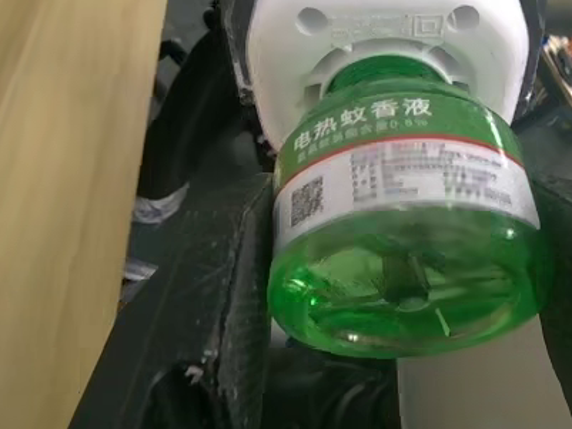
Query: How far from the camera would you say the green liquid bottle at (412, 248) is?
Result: 0.074 metres
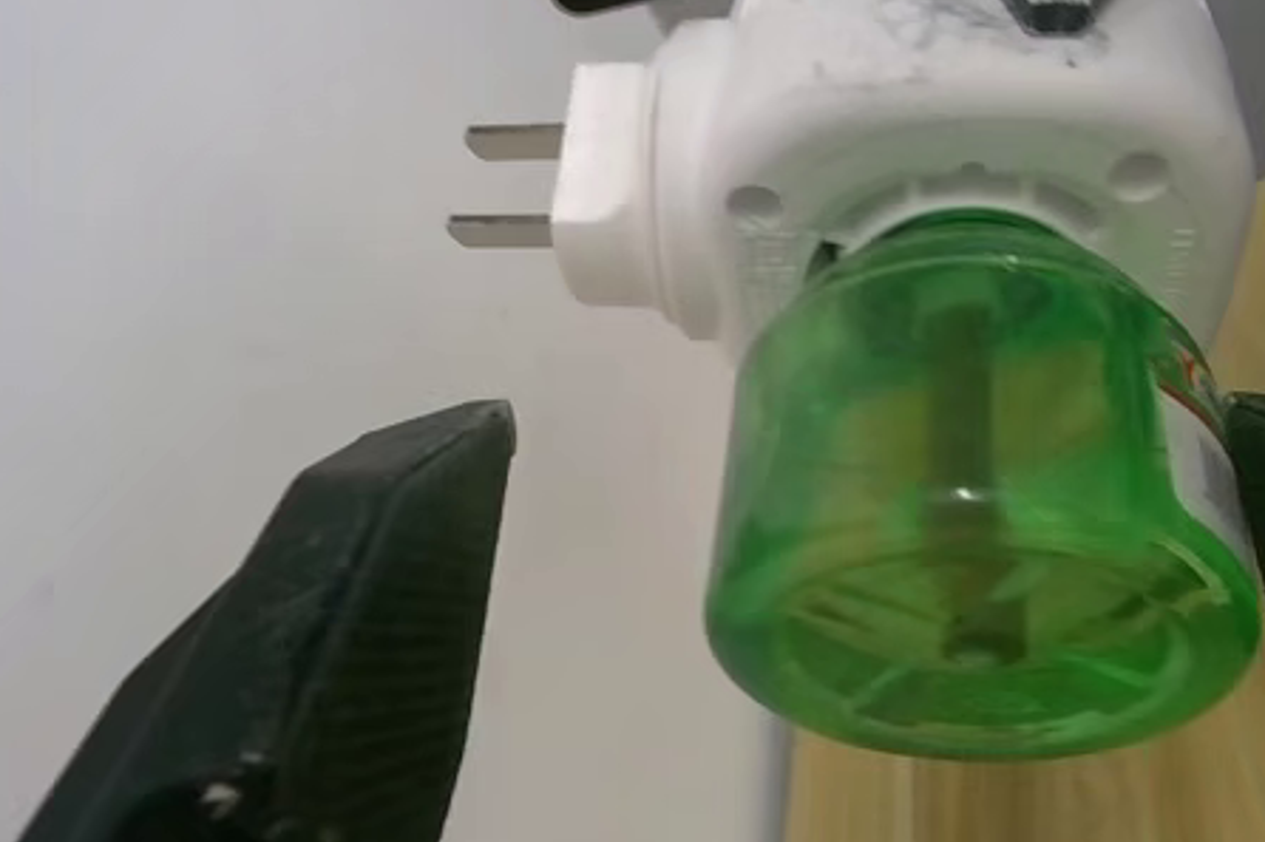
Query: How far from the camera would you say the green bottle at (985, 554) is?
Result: 0.083 metres
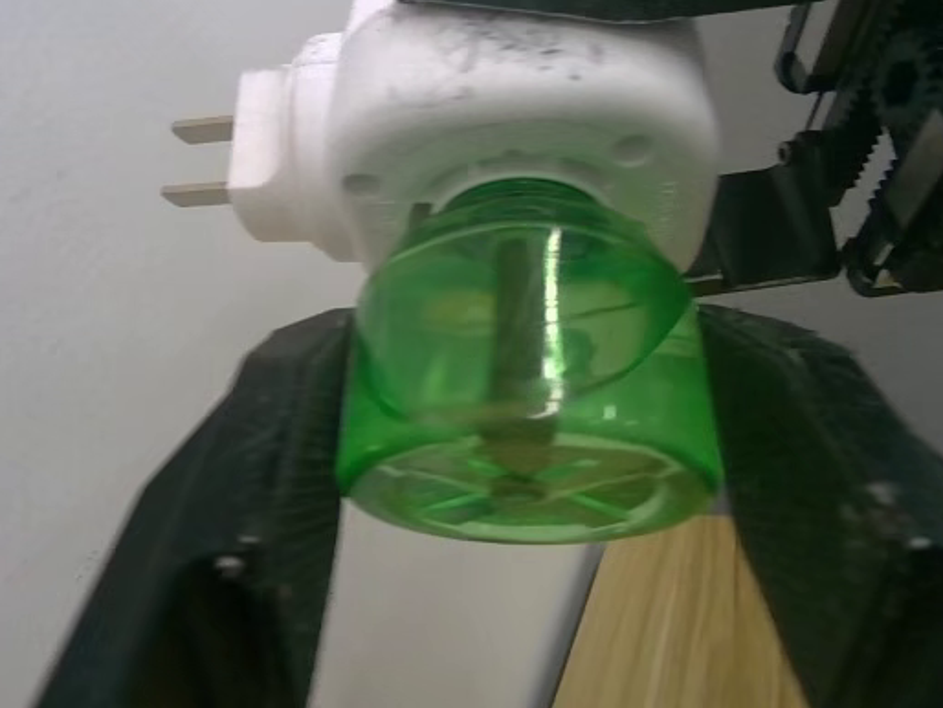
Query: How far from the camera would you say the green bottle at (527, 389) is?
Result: 0.070 metres
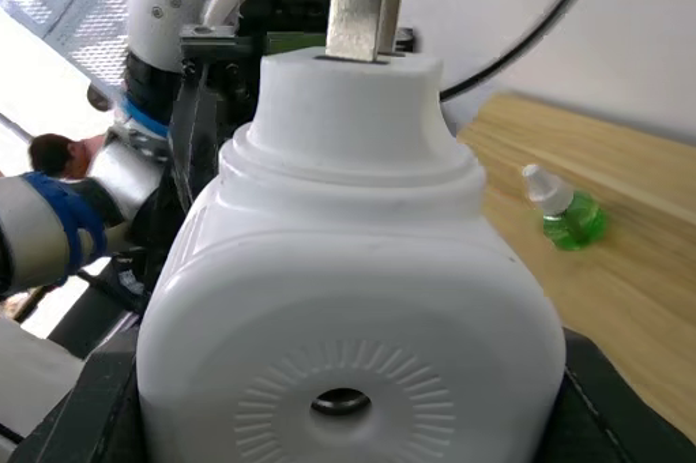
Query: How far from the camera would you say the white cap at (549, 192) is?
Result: 0.413 metres
